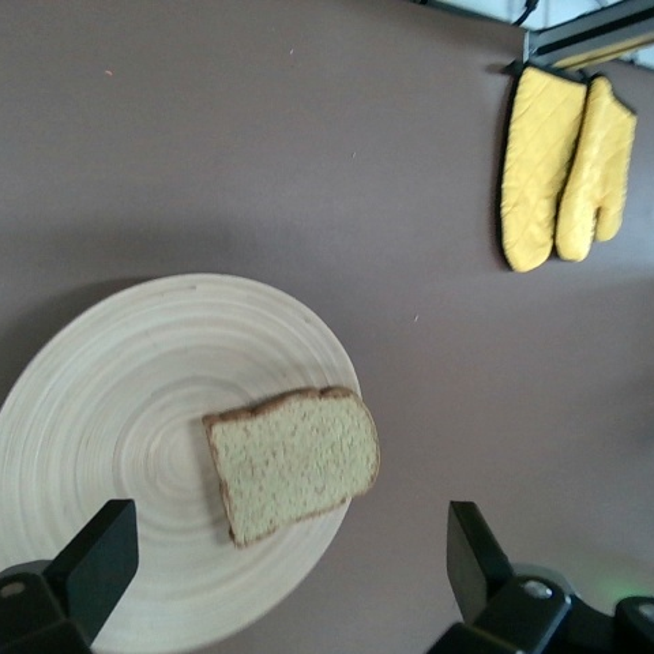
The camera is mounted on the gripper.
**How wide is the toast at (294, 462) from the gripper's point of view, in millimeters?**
Approximately 145mm.

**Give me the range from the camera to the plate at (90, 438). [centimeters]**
Depth: 38.1cm.

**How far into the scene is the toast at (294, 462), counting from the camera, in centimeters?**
Approximately 45.6cm.

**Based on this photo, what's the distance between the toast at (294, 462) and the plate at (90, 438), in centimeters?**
They're about 16.6cm apart.

